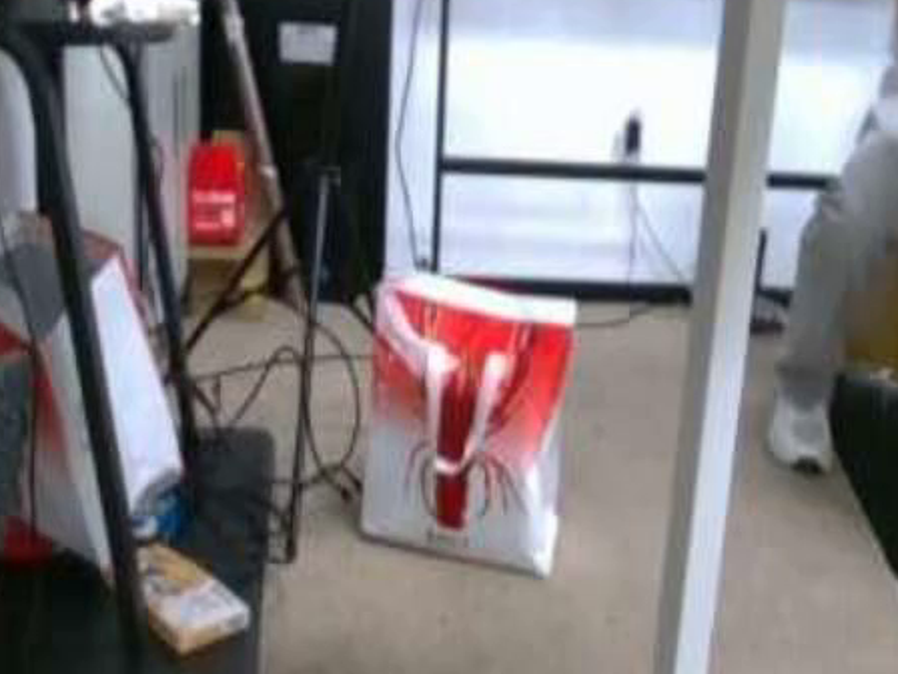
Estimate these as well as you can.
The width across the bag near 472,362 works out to 27.4 cm.
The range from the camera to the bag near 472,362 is 142.1 cm.
